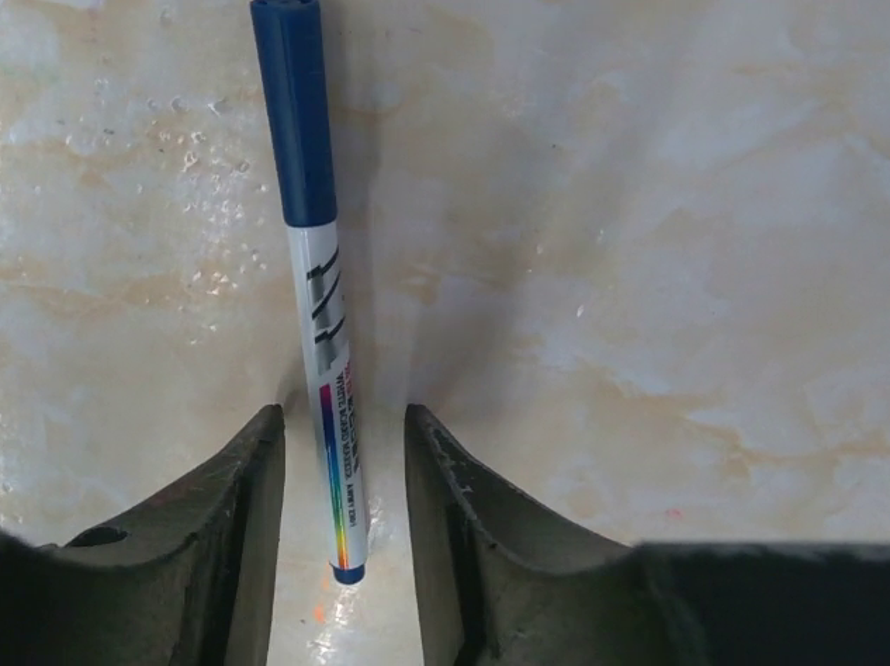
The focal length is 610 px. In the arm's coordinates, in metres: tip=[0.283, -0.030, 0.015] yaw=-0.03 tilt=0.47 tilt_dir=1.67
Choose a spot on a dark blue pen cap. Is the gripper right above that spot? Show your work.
Dark blue pen cap: pixel (307, 212)
Where the gripper would land: (346, 416)
Offset right in the picture ≈ -0.008 m
Offset up in the picture ≈ 0.052 m
Picture right, in the arm's axes = (cos(yaw), sin(yaw)) = (cos(-0.03), sin(-0.03)) = (1.000, -0.030)
Picture up, in the arm's axes = (-sin(yaw), cos(yaw)) = (0.030, 1.000)
Move = offset right × picture right + offset up × picture up = -0.008 × (1.000, -0.030) + 0.052 × (0.030, 1.000) = (-0.006, 0.052) m
Target = tip + move = (0.283, -0.030) + (-0.006, 0.052) = (0.277, 0.022) m
Distance to move = √((-0.006)² + 0.052²) = 0.052 m
Lined up (within 0.02 m)? 0.052 ≥ 0.02, so no
